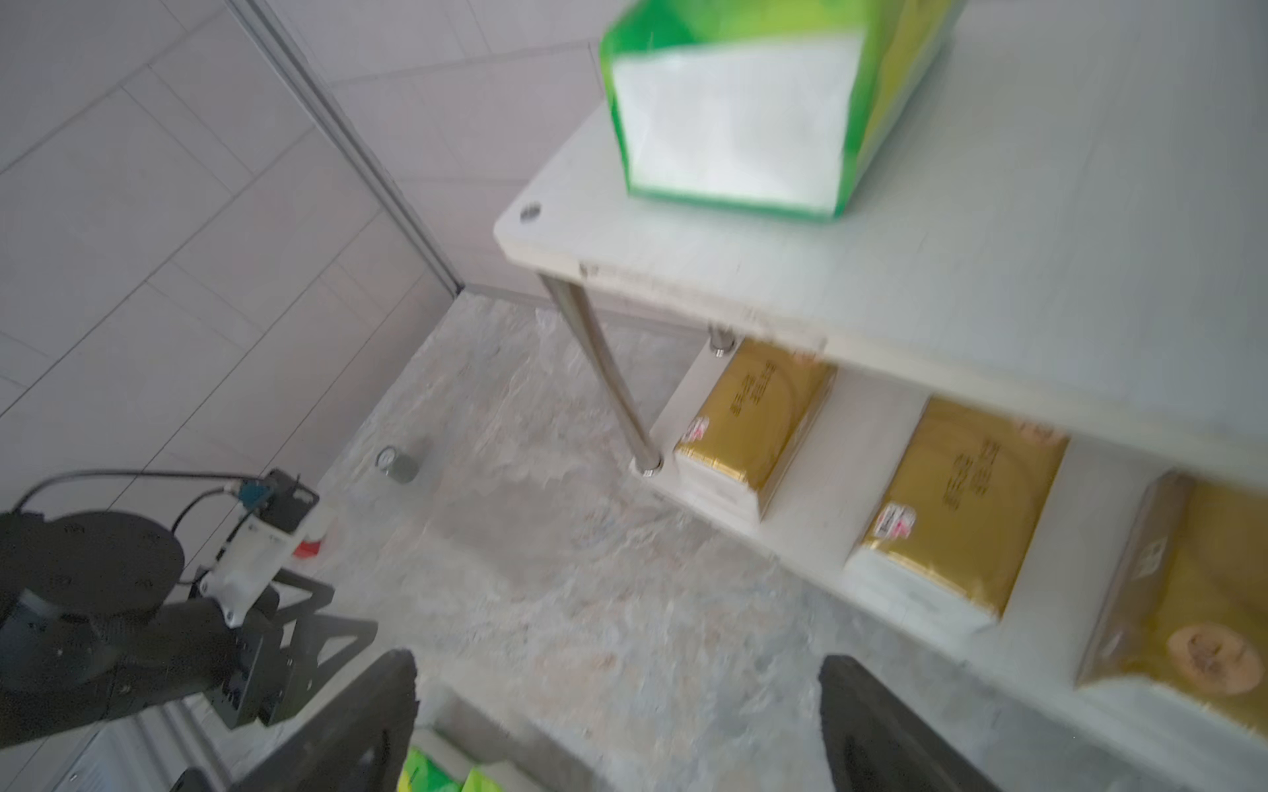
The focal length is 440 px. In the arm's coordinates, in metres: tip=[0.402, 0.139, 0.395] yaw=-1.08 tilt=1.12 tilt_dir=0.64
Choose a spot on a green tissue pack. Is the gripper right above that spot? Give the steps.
Green tissue pack: pixel (759, 94)
Going straight down, the gripper lands at: (747, 744)
Error right in the image ≈ 0.059 m
Error up in the image ≈ 0.153 m
Image right, in the arm's axes = (cos(yaw), sin(yaw)) = (cos(-1.08), sin(-1.08)) = (0.471, -0.882)
Image up, in the arm's axes = (-sin(yaw), cos(yaw)) = (0.882, 0.471)
Move = error right × image right + error up × image up = 0.059 × (0.471, -0.882) + 0.153 × (0.882, 0.471) = (0.163, 0.020) m
Goal = tip + move = (0.402, 0.139) + (0.163, 0.020) = (0.565, 0.159) m
Distance to move = √(0.163² + 0.020²) = 0.164 m
Lined up (within 0.02 m)? 0.164 ≥ 0.02, so no
